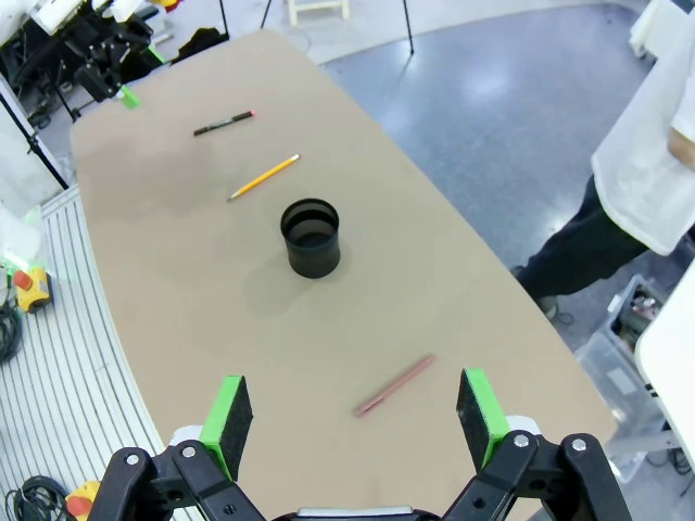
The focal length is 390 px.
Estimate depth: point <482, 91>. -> 85.1 in
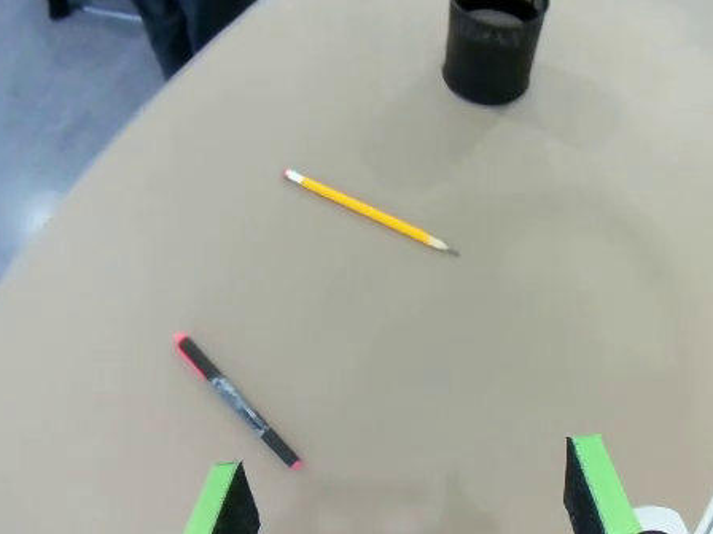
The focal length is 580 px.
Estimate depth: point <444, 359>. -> 16.3 in
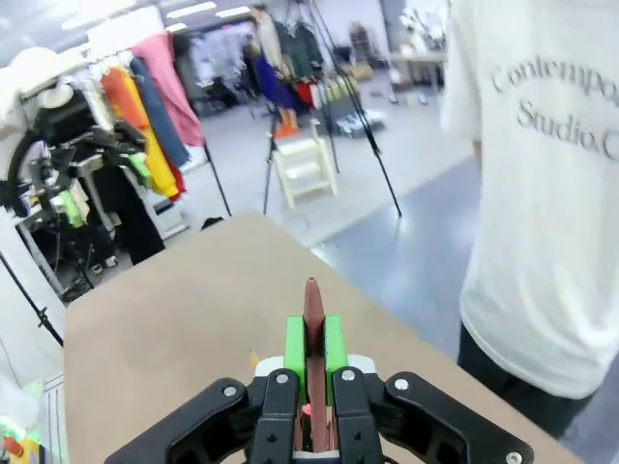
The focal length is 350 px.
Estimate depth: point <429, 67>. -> 184.9 in
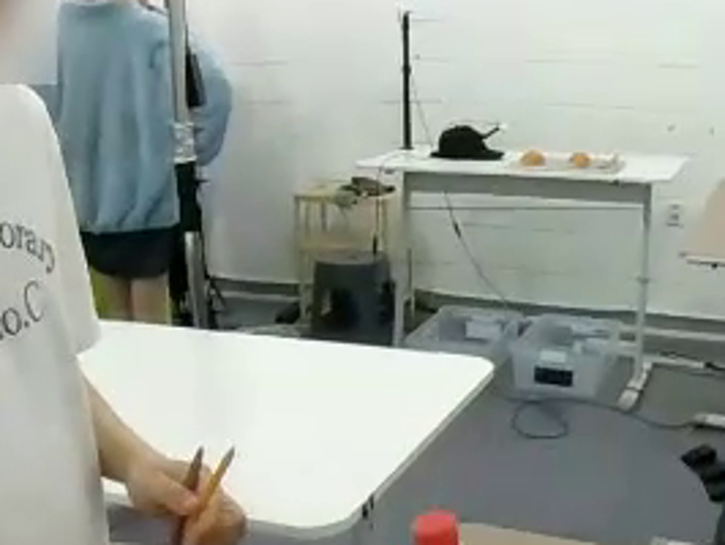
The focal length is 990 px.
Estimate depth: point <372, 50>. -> 176.7 in
